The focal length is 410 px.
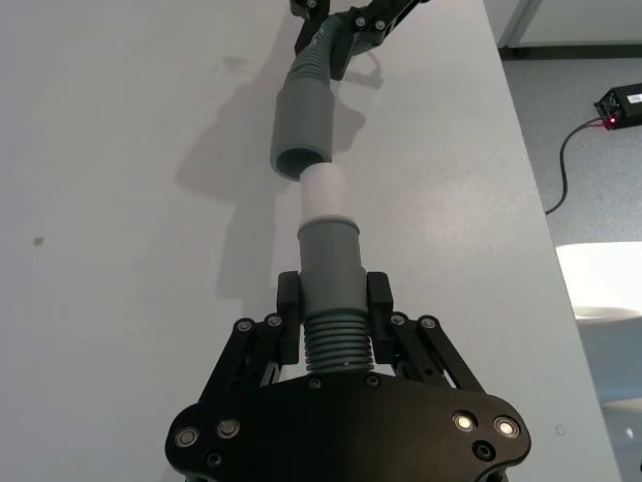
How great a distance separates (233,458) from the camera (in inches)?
3.65

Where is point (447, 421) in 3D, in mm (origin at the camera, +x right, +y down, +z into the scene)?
(31, 45, 100)

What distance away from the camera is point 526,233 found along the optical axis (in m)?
0.234

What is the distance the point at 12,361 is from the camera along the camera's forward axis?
0.604 feet

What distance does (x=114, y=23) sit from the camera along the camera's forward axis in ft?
0.886

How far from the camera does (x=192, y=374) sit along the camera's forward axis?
0.189m

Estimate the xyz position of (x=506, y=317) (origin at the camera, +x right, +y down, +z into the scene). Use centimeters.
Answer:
(9.8, 4.0, 21.3)

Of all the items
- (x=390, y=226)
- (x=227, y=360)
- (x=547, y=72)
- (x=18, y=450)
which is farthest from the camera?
(x=547, y=72)

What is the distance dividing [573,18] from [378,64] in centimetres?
93.1

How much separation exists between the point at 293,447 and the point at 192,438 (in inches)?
0.97

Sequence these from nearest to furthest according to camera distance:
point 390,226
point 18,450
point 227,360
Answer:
point 227,360 < point 18,450 < point 390,226

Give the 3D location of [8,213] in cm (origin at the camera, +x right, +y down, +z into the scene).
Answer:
(-16.5, -1.4, 21.3)

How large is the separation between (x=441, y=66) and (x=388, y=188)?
107 millimetres

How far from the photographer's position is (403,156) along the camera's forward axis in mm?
248

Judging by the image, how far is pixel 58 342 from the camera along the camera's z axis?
0.189 meters

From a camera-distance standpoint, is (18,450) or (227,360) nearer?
(227,360)

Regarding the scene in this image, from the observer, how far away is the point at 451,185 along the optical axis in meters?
0.243

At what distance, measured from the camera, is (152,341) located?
0.633ft

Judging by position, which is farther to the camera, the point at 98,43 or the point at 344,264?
the point at 98,43

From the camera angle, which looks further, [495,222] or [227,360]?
[495,222]

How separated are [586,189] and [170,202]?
97.1cm

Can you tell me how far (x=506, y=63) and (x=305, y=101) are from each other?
107.0cm

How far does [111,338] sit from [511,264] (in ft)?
0.692
